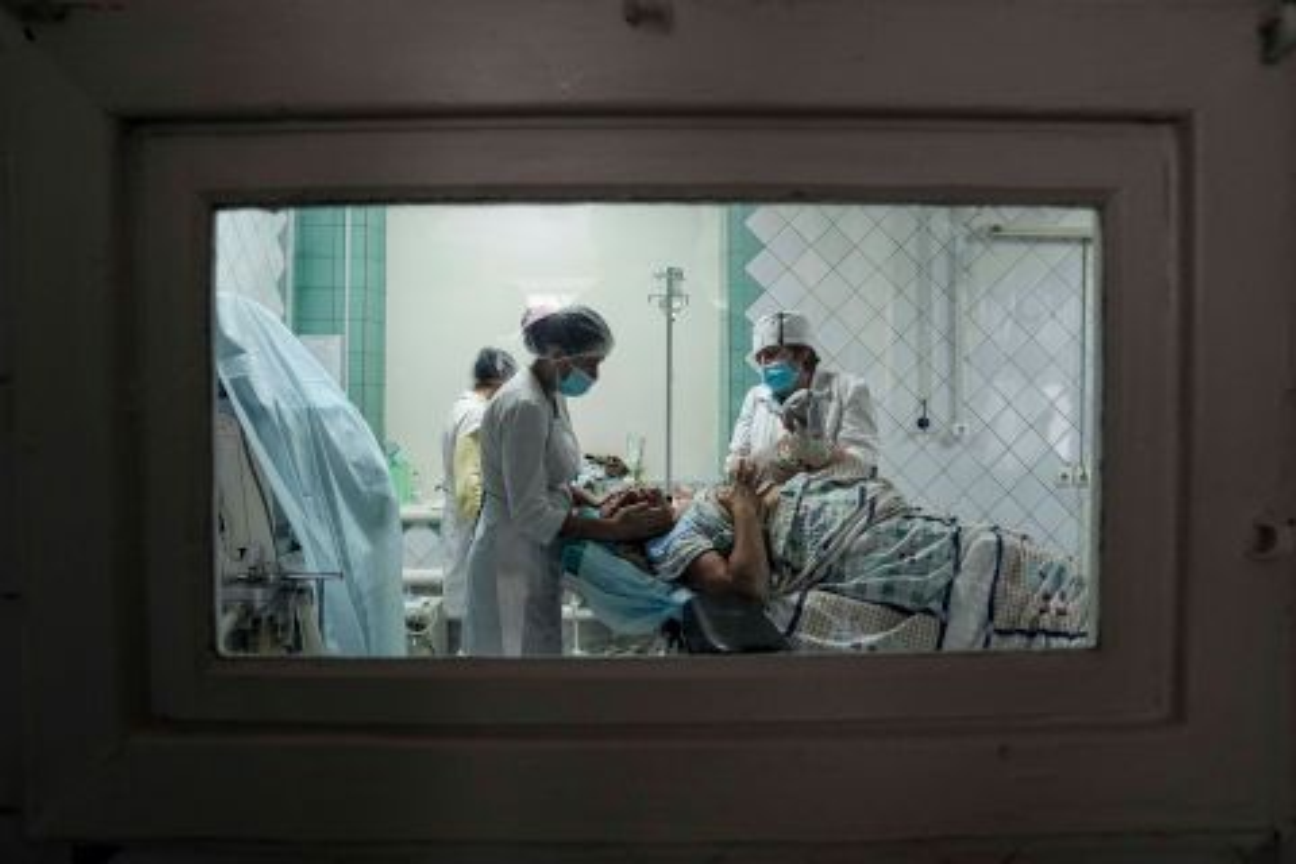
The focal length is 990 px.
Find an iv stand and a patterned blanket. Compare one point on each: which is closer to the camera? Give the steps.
Iv stand: pixel (670, 311), depth ≈ 390.1 cm
Patterned blanket: pixel (892, 573), depth ≈ 237.3 cm
Compare the depths: 237.3 < 390.1
Closer: patterned blanket
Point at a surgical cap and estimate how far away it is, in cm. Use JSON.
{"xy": [565, 330], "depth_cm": 266.6}
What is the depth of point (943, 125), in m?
1.402
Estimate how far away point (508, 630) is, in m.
2.476
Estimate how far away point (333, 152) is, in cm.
139.7
